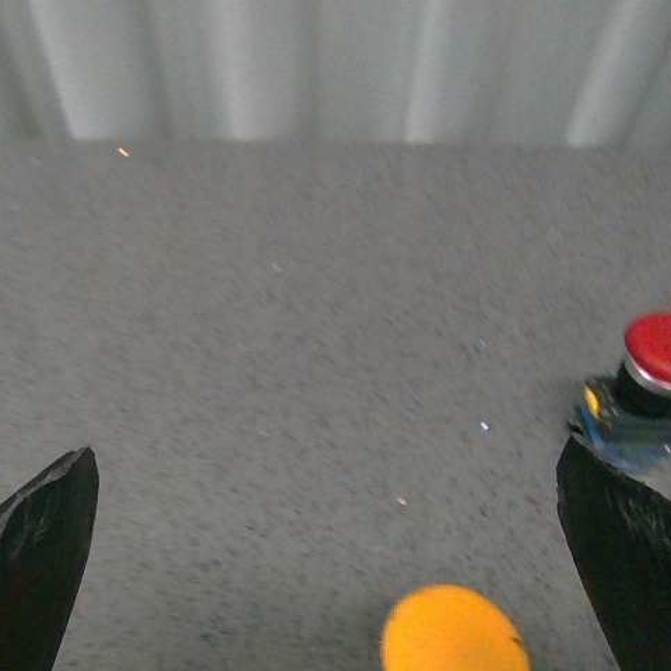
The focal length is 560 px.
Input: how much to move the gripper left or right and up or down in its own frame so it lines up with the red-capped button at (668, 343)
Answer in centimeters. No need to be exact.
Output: 15 centimeters to the right; 4 centimeters down
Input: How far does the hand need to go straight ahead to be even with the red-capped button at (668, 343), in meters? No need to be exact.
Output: 0.11 meters
